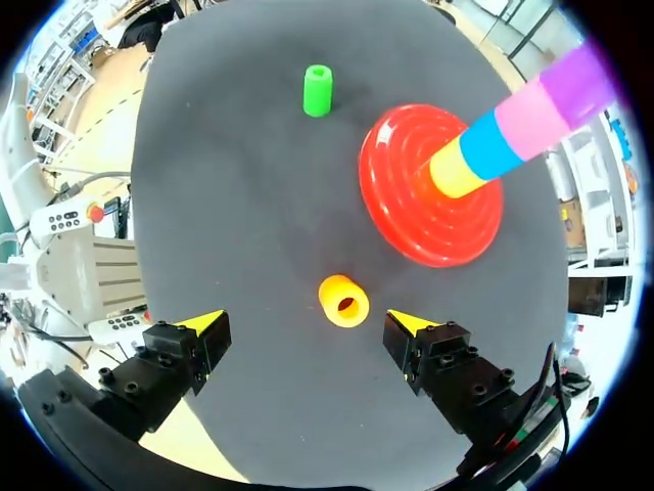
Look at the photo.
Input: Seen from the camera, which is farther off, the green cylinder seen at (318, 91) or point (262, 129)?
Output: Point (262, 129).
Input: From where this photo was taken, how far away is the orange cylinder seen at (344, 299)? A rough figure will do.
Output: Approximately 13 cm.
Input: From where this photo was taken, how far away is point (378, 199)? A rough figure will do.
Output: Approximately 17 cm.
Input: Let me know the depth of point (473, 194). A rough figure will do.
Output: Approximately 16 cm.
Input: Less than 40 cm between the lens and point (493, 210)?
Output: Yes.
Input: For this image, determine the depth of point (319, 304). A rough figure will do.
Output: Approximately 18 cm.
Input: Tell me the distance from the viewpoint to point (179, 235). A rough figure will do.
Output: Approximately 18 cm.
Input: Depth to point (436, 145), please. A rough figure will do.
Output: Approximately 16 cm.
